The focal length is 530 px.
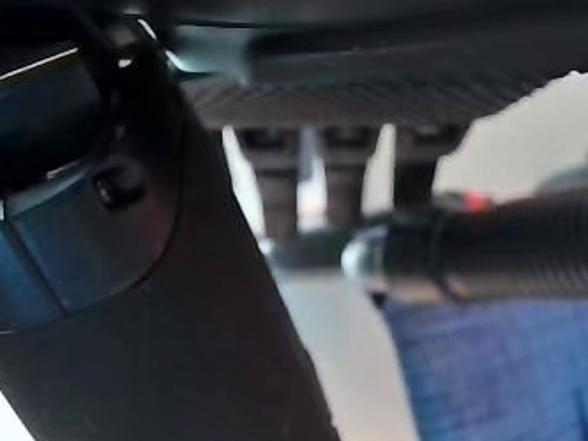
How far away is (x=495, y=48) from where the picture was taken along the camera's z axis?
6.5 centimetres

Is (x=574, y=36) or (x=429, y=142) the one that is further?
(x=429, y=142)

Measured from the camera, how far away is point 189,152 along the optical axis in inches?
2.51

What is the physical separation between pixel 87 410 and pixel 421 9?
59 millimetres

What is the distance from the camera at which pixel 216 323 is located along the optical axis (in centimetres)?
6.3

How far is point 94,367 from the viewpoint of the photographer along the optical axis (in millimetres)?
60

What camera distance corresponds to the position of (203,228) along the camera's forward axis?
63 millimetres

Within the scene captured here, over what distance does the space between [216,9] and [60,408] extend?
0.048 meters

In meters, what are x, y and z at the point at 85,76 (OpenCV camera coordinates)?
(-0.022, -0.015, 0.057)

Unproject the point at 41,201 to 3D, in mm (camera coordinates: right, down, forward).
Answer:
(-26, -2, 54)

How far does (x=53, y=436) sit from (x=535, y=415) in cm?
27.6

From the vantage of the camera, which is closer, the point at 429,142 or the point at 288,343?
the point at 288,343

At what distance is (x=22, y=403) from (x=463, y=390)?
0.240 meters

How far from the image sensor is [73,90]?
0.057 m

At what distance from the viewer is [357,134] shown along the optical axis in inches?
5.81

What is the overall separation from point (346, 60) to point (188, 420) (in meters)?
0.048

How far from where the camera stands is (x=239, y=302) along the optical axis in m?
0.065

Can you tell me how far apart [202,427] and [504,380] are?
0.248 metres

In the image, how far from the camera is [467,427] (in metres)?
0.253

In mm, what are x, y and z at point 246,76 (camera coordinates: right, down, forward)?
(-6, -18, 70)
